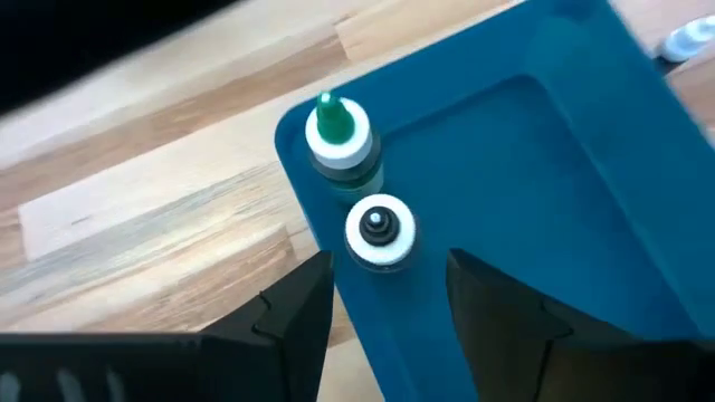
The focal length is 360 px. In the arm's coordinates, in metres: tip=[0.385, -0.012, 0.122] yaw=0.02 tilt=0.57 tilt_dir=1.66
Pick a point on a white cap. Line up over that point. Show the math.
White cap: pixel (686, 40)
Going straight down, the gripper lands at: (389, 271)
Offset right in the image ≈ 0.174 m
Offset up in the image ≈ 0.132 m
Image right, in the arm's axes = (cos(yaw), sin(yaw)) = (cos(0.02), sin(0.02)) = (1.000, 0.020)
Image up, in the arm's axes = (-sin(yaw), cos(yaw)) = (-0.020, 1.000)
Move = offset right * image right + offset up * image up = 0.174 * (1.000, 0.020) + 0.132 * (-0.020, 1.000) = (0.171, 0.135) m
Target = tip + move = (0.385, -0.012) + (0.171, 0.135) = (0.556, 0.123) m
Distance to move = sqrt(0.171^2 + 0.135^2) = 0.218 m
Lined up before the move (within 0.02 m)? 0.218 >= 0.02, so no
